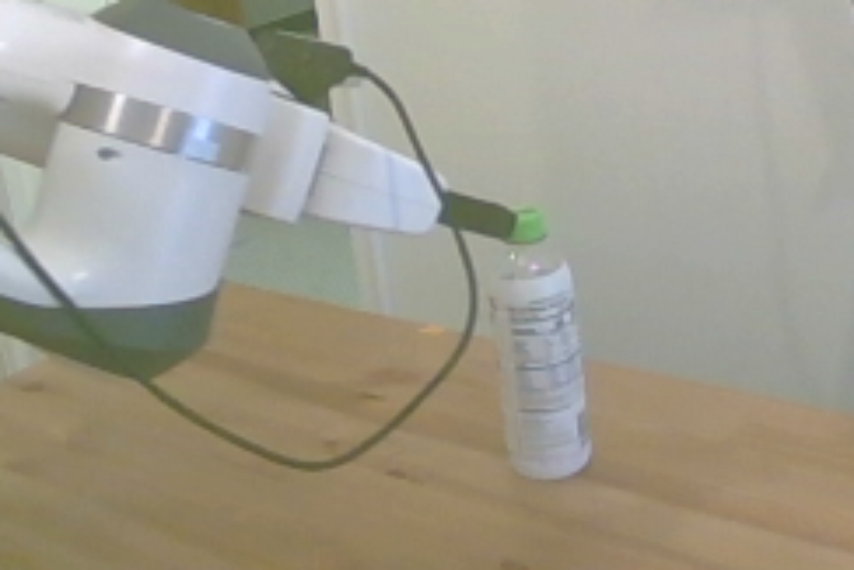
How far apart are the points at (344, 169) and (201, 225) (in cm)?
11.4
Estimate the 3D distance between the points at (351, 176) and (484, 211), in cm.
13.7
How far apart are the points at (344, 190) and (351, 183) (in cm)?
0.5
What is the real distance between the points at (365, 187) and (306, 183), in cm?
3.3
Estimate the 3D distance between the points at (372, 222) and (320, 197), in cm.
3.2
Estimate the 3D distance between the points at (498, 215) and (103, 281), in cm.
30.3
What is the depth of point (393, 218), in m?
0.749
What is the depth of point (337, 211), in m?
0.735
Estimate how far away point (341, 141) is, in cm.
73.7
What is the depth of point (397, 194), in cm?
74.8
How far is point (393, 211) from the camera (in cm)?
74.8
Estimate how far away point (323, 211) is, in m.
0.735
